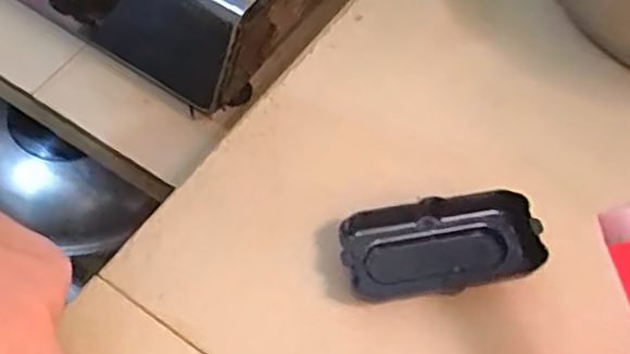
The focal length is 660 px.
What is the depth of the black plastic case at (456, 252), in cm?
37.7
